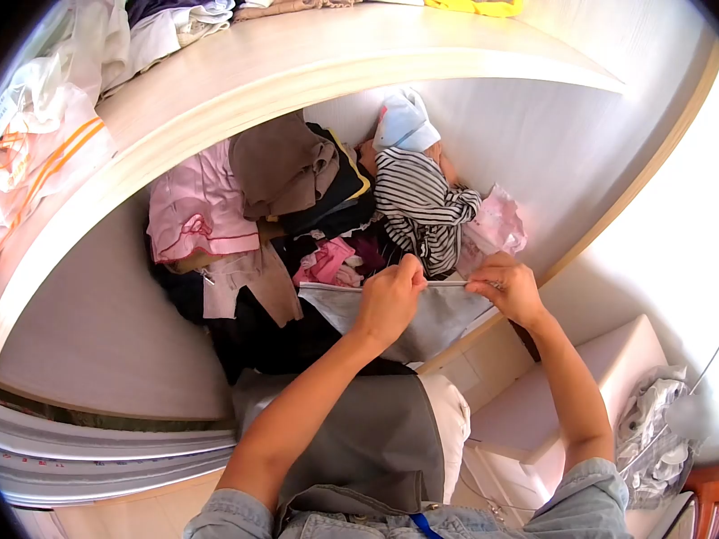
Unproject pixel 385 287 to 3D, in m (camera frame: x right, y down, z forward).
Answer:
(0.029, 0.020, 0.303)

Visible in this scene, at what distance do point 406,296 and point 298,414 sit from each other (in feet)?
0.56

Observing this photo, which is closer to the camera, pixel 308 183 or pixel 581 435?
pixel 581 435

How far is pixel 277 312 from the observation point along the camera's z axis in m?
0.58

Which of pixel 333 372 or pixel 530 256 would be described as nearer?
pixel 333 372

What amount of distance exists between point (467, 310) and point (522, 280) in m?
0.12

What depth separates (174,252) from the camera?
41.8cm

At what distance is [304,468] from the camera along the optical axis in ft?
1.35

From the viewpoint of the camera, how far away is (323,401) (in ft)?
0.90

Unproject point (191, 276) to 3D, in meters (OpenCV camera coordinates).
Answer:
(-0.364, 0.010, 0.521)

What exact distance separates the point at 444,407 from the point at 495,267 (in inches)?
8.10

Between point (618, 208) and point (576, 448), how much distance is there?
1.145 ft

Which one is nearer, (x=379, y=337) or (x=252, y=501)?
(x=252, y=501)

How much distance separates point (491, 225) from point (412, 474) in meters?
0.54

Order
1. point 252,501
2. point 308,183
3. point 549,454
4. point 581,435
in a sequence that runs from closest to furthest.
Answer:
1. point 252,501
2. point 581,435
3. point 549,454
4. point 308,183

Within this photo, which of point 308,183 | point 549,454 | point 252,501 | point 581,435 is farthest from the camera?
point 308,183

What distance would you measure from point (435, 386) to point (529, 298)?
0.586 ft

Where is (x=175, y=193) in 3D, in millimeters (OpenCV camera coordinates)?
(-350, -149, 429)

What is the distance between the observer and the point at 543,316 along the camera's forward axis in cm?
29.2

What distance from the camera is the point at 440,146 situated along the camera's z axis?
2.166 feet

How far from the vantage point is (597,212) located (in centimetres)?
34.5

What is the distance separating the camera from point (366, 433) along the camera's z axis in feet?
1.15

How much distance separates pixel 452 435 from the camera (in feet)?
1.10
